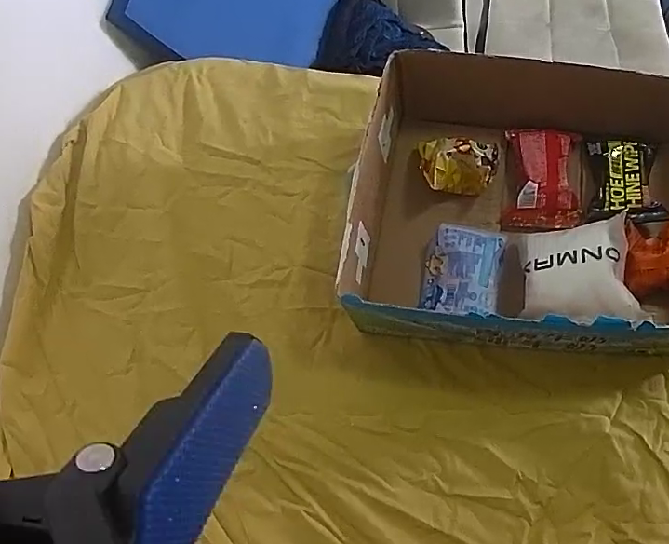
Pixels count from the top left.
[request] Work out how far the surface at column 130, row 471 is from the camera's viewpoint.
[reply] around 8.7 cm
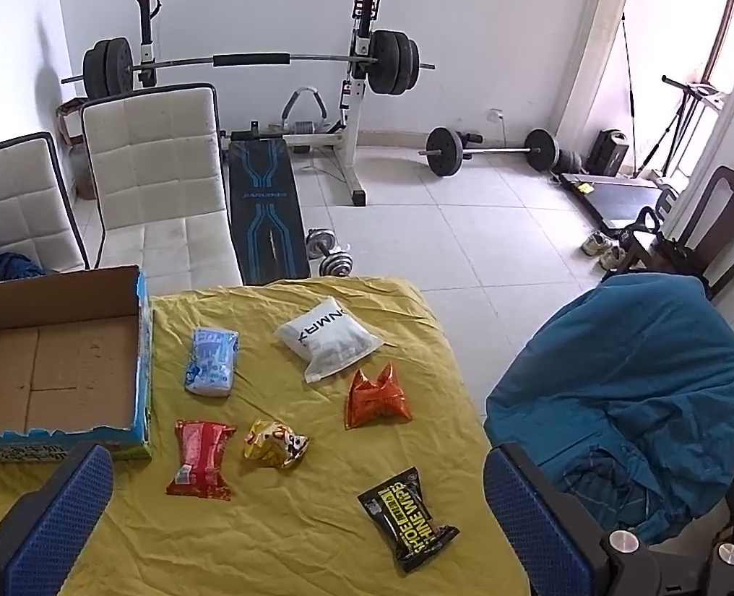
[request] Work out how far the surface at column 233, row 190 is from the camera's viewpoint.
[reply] around 185.1 cm
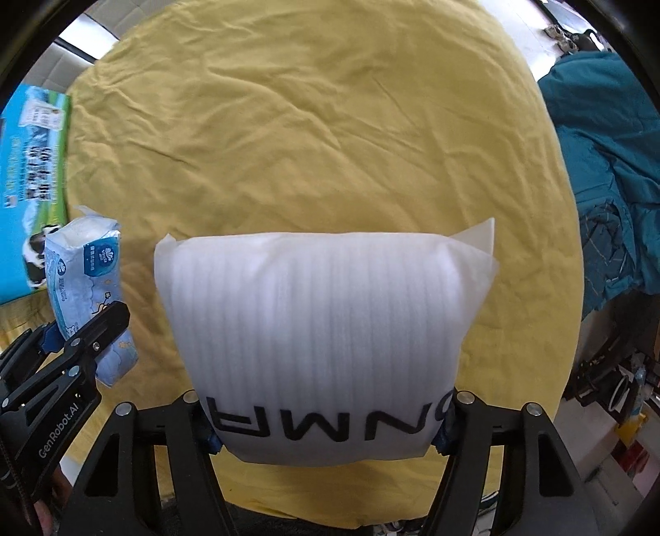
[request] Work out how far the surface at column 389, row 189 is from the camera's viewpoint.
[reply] around 11.0 cm
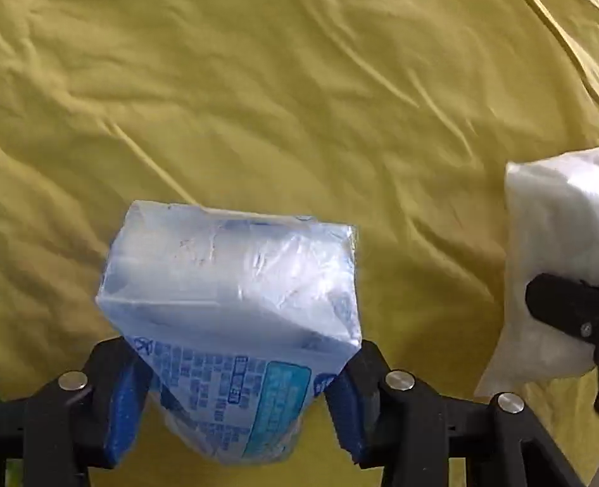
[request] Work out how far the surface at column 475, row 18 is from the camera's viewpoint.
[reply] around 14.6 cm
